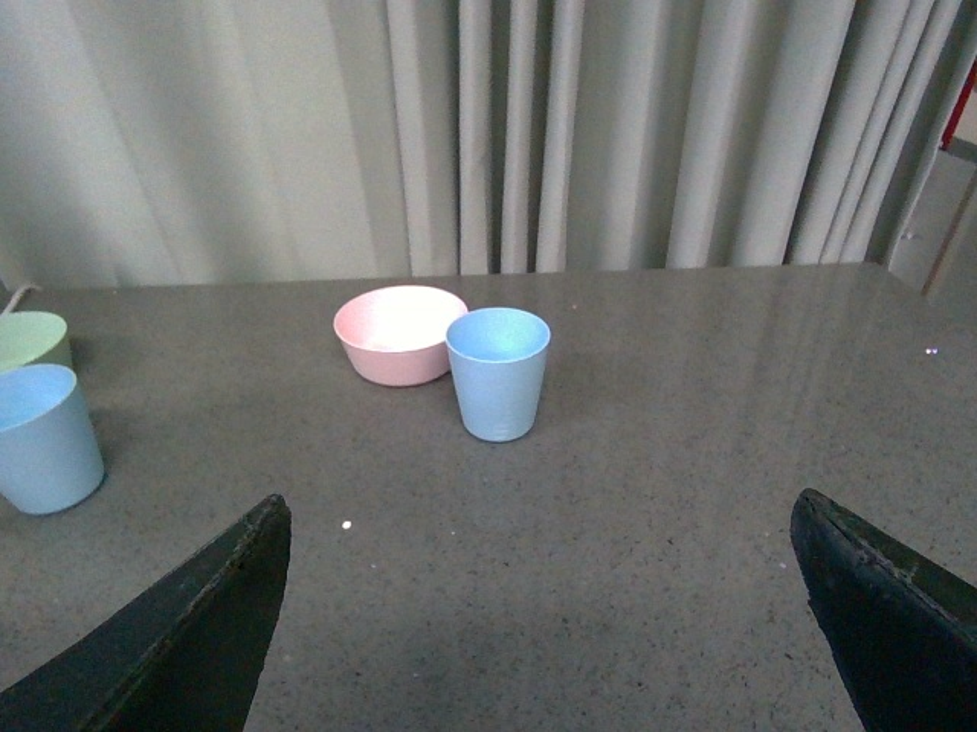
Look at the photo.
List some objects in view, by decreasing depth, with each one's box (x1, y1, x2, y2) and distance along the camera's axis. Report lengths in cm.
1. white curtain: [0, 0, 977, 287], 62.3 cm
2. pink bowl: [333, 285, 467, 386], 59.2 cm
3. light green cup: [0, 311, 73, 372], 55.6 cm
4. light blue cup: [446, 308, 551, 442], 49.0 cm
5. light blue cup: [0, 364, 105, 514], 39.1 cm

